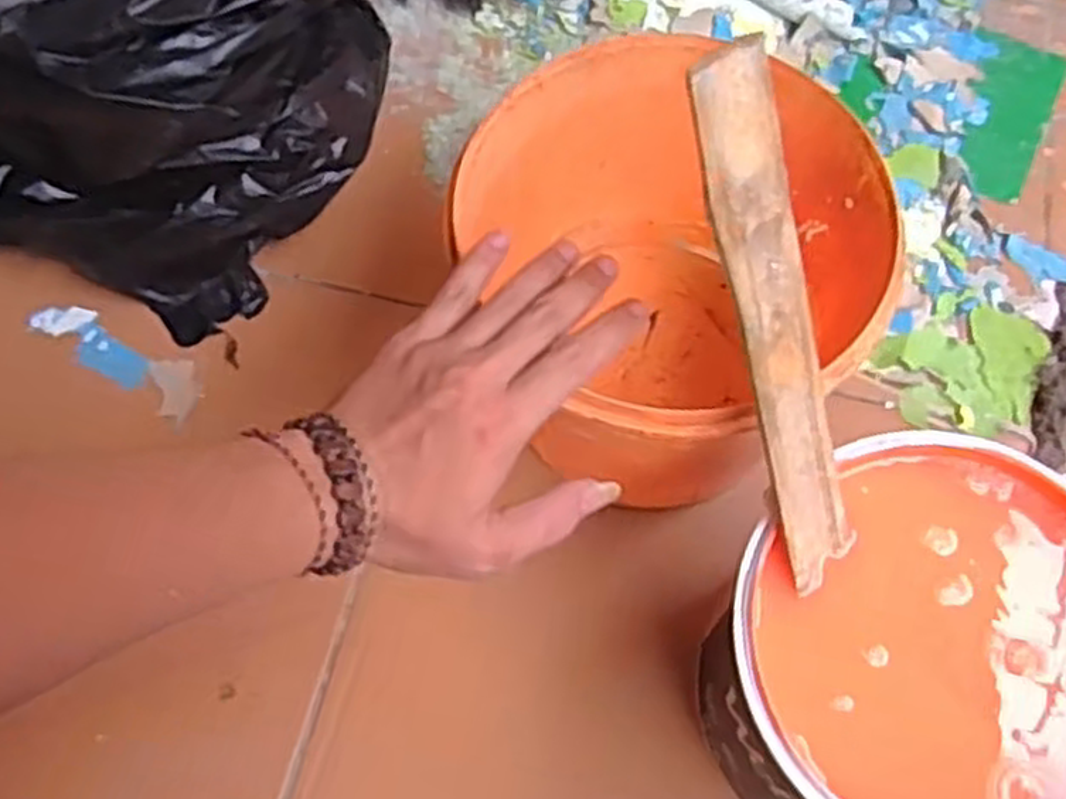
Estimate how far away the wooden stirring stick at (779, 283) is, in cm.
38.9
